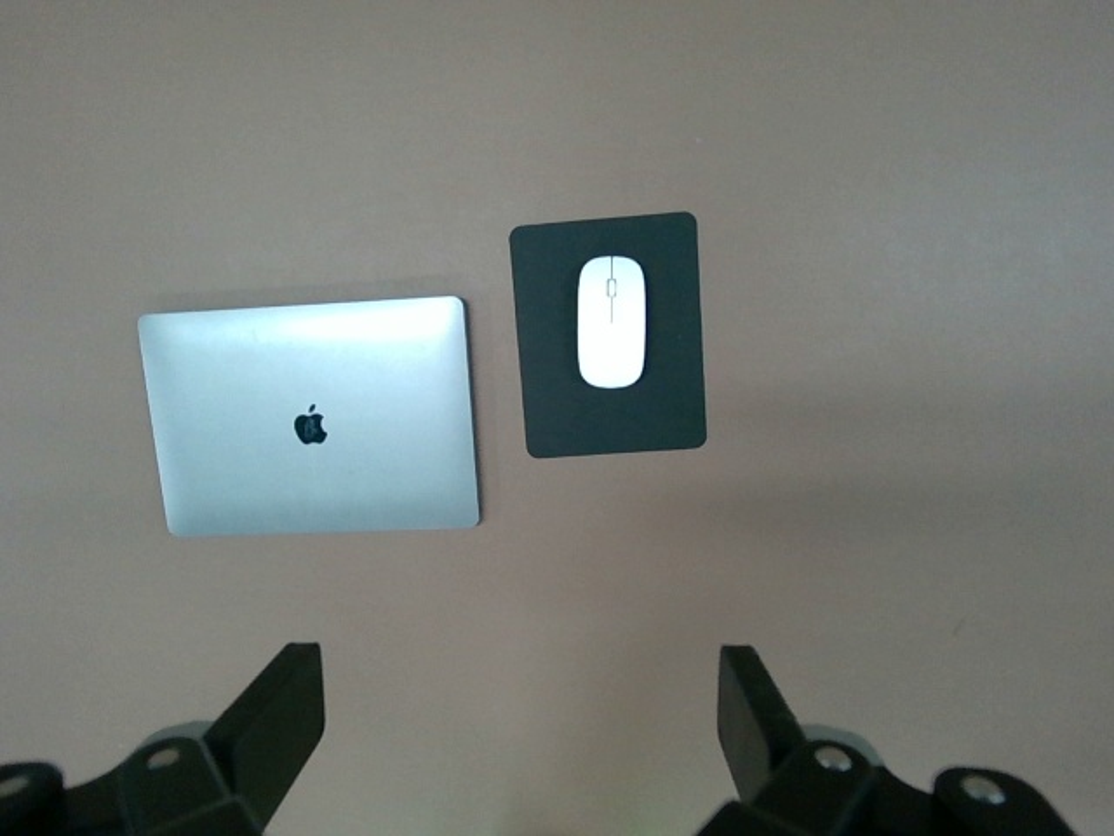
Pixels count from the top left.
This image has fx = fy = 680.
Input: Which would measure longer end to end, the mouse @ (613,283) or the laptop @ (307,418)?
Output: laptop
